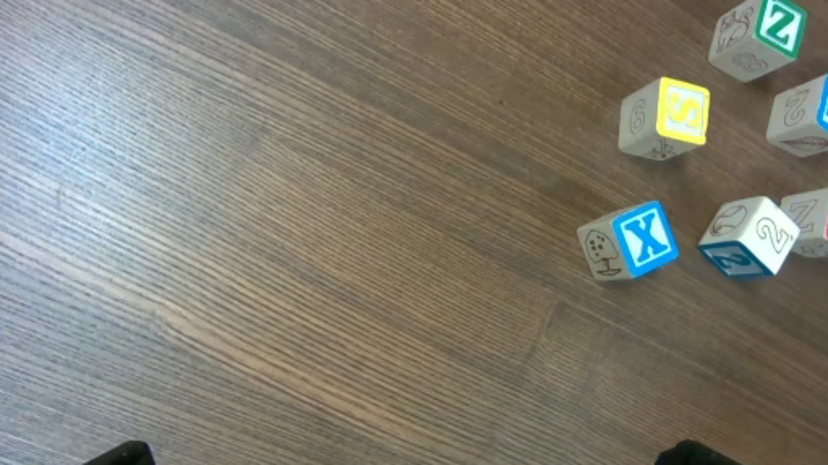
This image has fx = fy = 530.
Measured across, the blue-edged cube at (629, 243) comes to 42 millimeters.
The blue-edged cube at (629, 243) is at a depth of 247 millimeters.
